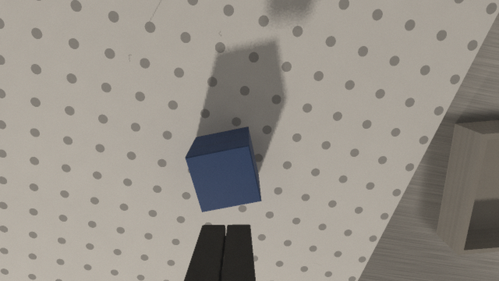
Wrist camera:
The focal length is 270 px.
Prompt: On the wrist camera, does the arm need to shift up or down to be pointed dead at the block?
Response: up

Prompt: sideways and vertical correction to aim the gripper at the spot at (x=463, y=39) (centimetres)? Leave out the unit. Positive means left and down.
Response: -12.8, -8.0

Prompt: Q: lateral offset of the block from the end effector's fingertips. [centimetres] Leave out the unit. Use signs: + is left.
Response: +0.3

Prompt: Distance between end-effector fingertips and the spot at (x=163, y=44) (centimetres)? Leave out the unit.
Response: 10.6

